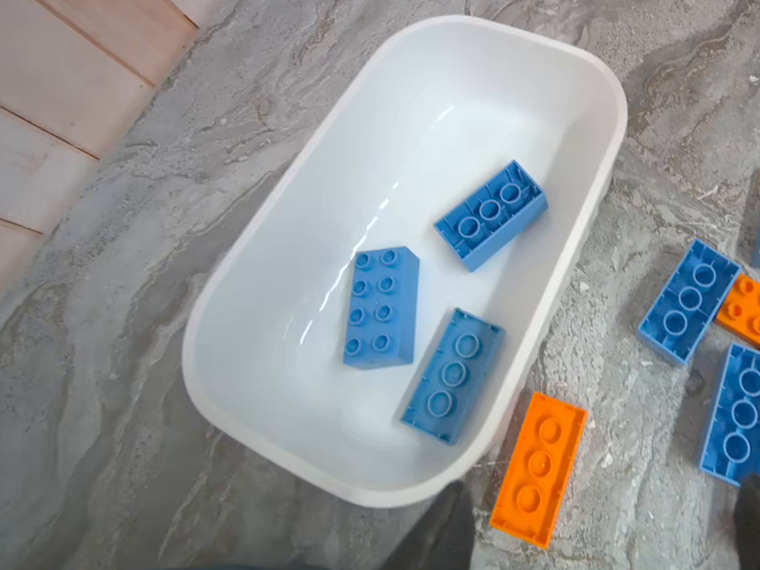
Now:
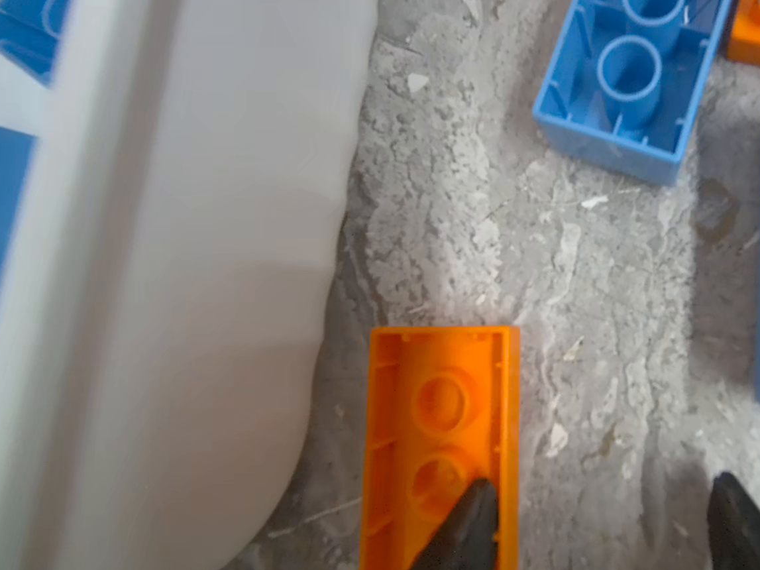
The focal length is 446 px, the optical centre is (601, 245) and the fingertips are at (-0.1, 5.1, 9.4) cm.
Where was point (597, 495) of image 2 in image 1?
[619, 490]
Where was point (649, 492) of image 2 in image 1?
[641, 495]
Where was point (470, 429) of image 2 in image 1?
[557, 444]
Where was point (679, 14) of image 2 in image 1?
[698, 308]
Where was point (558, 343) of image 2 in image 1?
[617, 419]
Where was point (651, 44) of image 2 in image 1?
[685, 315]
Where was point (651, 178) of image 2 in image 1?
[672, 363]
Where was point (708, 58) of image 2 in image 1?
[706, 324]
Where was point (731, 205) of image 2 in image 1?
[702, 383]
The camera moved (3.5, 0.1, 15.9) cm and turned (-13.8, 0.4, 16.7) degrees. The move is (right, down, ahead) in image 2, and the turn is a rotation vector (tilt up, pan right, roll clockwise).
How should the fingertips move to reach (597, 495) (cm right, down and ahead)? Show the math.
Same point in image 1: (619, 490)
Lens distortion: small, but non-square pixels can throw off triangulation
Depth ≈ 10.3 cm
Right of the camera ≈ -0.1 cm
Down from the camera ≈ 5.4 cm
Offset = (right, down, depth) - fingertips = (-0.1, 5.4, 10.3) - (-0.1, 5.1, 9.4) = (0.0, 0.3, 0.9) cm
Is that point where the fingertips would close? maybe
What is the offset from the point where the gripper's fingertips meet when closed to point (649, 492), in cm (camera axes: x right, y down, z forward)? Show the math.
Same point in image 1: (641, 495)
Lens distortion: small, but non-square pixels can throw off triangulation
Depth ≈ 10.2 cm
Right of the camera ≈ 1.1 cm
Down from the camera ≈ 5.3 cm
Offset = (right, down, depth) - fingertips = (1.1, 5.3, 10.2) - (-0.1, 5.1, 9.4) = (1.2, 0.2, 0.8) cm
Is that point where the fingertips would close? maybe
